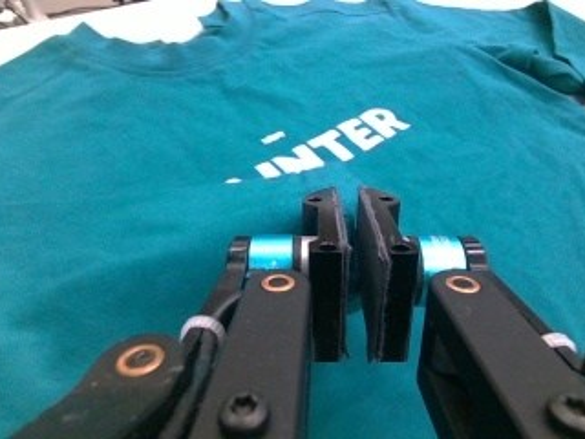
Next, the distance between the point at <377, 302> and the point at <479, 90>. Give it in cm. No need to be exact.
22 cm.

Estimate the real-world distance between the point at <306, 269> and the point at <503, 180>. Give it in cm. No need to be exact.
16 cm.

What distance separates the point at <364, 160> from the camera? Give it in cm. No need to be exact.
21 cm.

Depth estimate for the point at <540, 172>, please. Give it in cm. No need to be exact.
21 cm.

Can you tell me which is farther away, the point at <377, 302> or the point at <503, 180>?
The point at <503, 180>.

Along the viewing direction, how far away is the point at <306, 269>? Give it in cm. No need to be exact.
9 cm.

